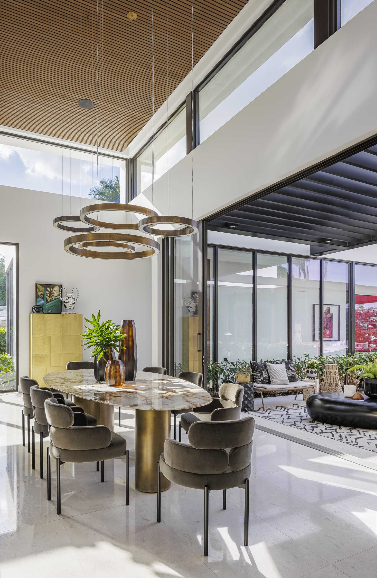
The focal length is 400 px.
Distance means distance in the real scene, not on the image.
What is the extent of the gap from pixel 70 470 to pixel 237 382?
361 centimetres

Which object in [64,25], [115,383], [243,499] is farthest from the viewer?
[64,25]

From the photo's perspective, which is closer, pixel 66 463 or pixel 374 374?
pixel 66 463

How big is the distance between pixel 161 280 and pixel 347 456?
13.9ft

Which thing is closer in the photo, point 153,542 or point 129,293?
point 153,542

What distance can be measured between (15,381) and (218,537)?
6.37 metres

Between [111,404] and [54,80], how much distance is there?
5246 millimetres

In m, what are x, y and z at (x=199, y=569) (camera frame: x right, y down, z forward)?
(0.06, 1.58, 2.22)

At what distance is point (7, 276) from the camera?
310 inches

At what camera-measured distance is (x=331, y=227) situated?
7223mm

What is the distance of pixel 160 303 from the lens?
7246 mm

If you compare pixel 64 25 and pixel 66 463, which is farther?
pixel 64 25

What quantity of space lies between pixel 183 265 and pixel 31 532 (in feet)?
14.8

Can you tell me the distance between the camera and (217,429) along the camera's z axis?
2.41 meters

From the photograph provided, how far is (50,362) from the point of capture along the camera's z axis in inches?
299

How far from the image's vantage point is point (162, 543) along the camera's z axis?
2477mm

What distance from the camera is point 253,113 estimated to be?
4.57 metres

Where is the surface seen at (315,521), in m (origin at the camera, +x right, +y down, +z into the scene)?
(0.89, 1.63, 2.78)

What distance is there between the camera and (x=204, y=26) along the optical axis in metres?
5.00

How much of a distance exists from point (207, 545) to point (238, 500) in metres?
0.81

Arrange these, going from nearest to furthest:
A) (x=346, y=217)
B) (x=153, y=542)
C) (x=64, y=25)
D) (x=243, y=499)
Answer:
1. (x=153, y=542)
2. (x=243, y=499)
3. (x=64, y=25)
4. (x=346, y=217)

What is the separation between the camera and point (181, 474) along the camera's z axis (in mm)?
2531

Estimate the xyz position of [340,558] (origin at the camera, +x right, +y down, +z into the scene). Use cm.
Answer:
(89, 159, 233)
